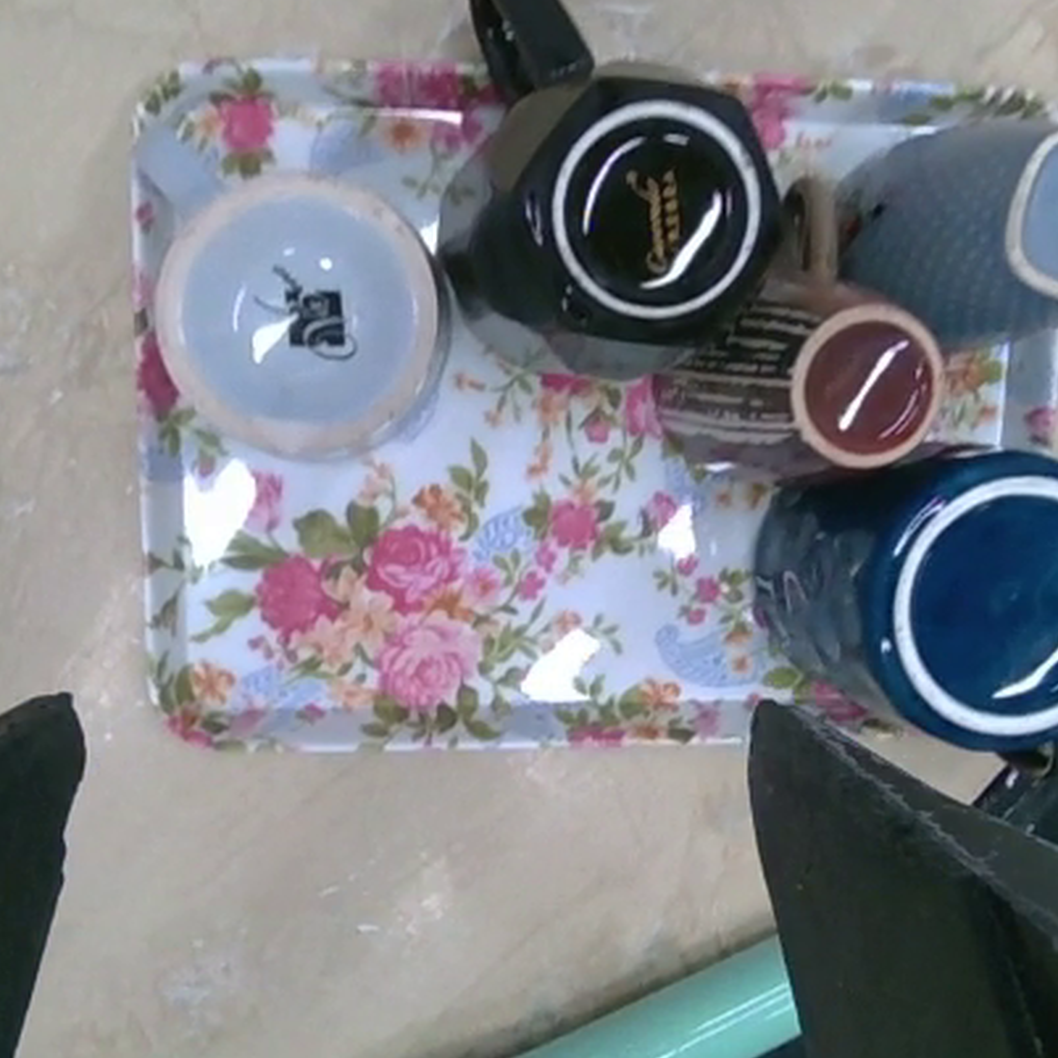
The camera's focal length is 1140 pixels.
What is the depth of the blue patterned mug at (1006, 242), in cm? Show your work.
True size ≈ 5.9 cm
Edge pixels: (979, 123), (1028, 335)
Apparent size = √((1028 - 979)² + (335 - 123)²) = 218 px
Depth = focal length · true size / apparent size = 1140 · 5.9 / 218 = 30.9 cm
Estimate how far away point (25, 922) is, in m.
0.128
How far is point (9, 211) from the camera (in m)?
0.347
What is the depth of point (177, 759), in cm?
37.9
